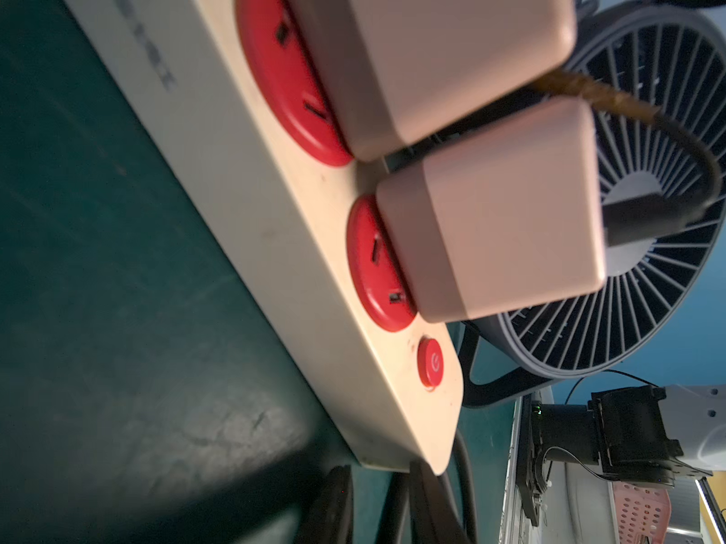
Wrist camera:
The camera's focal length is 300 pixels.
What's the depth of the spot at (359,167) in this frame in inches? 3 inches
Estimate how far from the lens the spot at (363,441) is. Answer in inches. 4 inches
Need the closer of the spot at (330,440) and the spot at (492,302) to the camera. The spot at (492,302)
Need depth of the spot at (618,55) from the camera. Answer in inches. 3 inches
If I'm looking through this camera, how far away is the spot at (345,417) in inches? 3 inches
